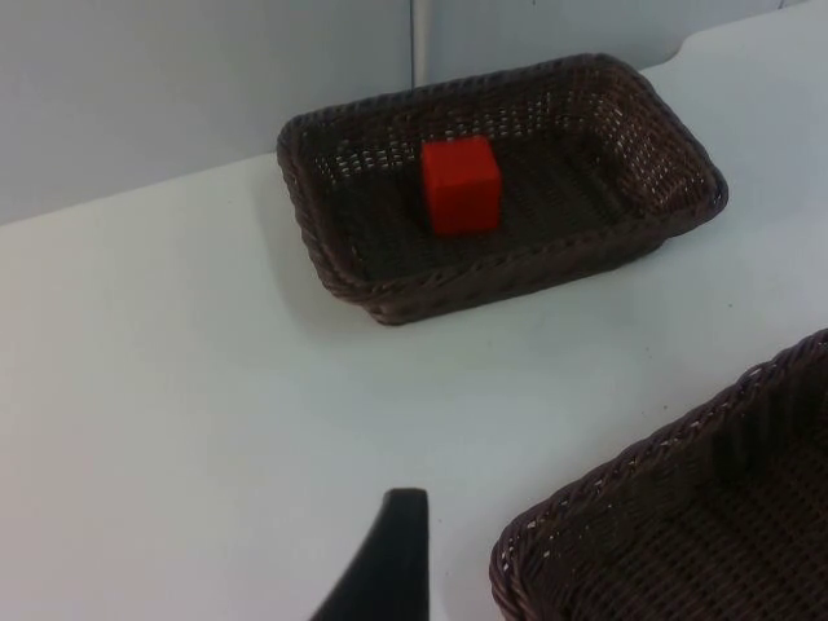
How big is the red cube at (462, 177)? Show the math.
Real size ≈ 6.8 cm
Edge pixels: (458, 140), (468, 233)
Apparent size = √((468 − 458)² + (233 − 140)²) = 94 px
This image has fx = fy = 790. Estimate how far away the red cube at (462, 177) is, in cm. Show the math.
Depth = focal length × real size / apparent size = 790 × 6.8 / 94 = 57.1 cm
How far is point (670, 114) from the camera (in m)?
0.607
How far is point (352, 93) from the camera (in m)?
0.672
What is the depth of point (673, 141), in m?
0.593
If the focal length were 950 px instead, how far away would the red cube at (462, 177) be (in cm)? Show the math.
Depth = focal length × real size / apparent size = 950 × 6.8 / 94 = 68.7 cm
